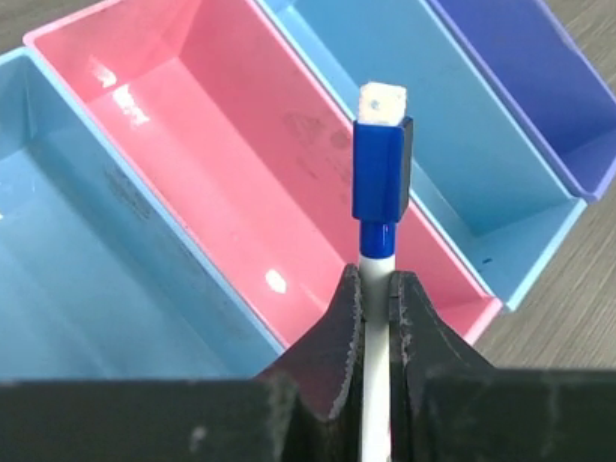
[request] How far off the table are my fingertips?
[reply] I'd estimate 12.2 cm.
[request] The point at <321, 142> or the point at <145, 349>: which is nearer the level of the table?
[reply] The point at <145, 349> is lower.
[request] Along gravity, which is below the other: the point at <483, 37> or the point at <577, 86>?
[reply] It's the point at <483, 37>.
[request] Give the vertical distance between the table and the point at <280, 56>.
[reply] Its height is 6.8 cm.
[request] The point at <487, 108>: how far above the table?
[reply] Its height is 6.5 cm.
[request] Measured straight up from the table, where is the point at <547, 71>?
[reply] Its height is 5.0 cm.
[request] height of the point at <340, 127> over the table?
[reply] Its height is 6.9 cm.
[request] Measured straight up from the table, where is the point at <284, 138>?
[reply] It's 3.2 cm up.
